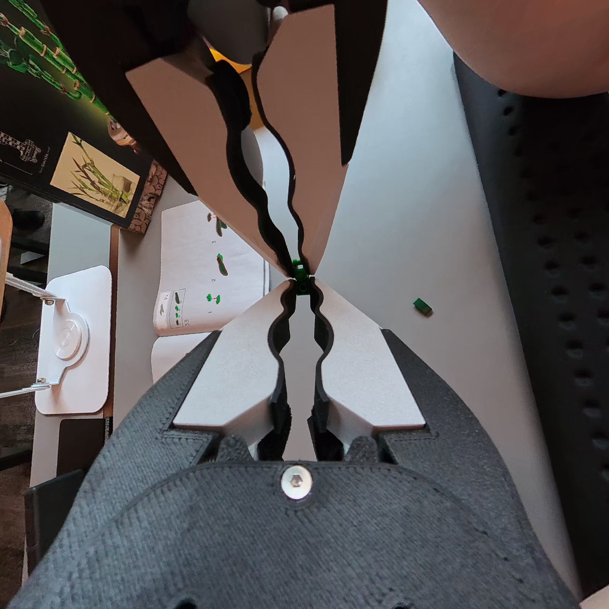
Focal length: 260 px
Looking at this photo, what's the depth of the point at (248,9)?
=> Around 8.0 cm.
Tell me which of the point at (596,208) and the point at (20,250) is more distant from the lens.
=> The point at (20,250) is the more distant one.
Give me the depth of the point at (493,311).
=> Depth: 23.6 cm.
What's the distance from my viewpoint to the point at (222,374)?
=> It's 7.8 cm away.
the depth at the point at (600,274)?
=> I'd estimate 19.9 cm.
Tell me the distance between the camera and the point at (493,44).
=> Roughly 17.8 cm.
